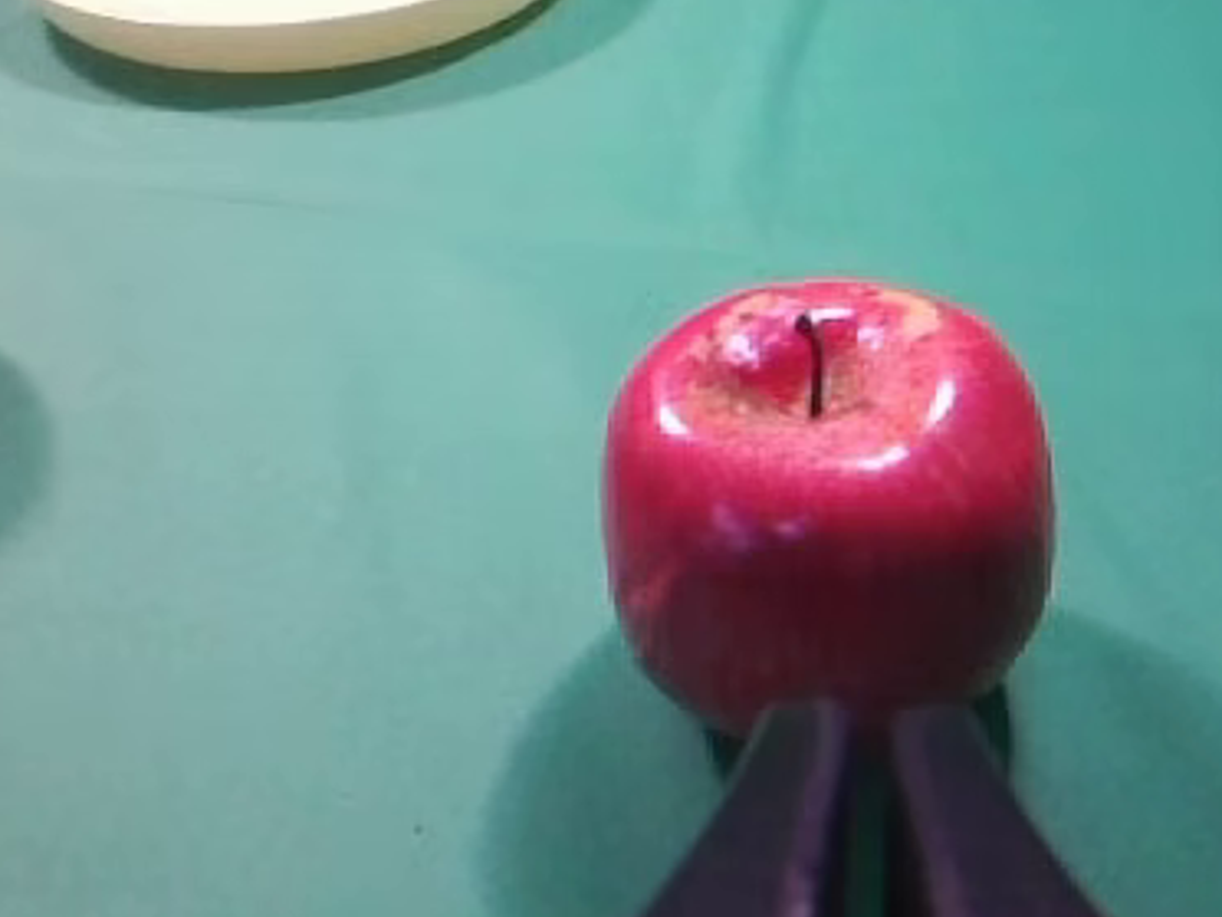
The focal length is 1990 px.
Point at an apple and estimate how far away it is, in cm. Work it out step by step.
Location: (826, 458)
Endpoints: (607, 523), (1048, 482)
Apparent span = sqrt((1048 - 607)^2 + (523 - 482)^2) = 443 px
True span: about 5.8 cm
Distance from the camera = focal length * true span / apparent span = 1990 * 5.8 / 443 = 26.1 cm
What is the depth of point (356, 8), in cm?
54.8
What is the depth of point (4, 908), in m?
0.291
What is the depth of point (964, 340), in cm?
26.5
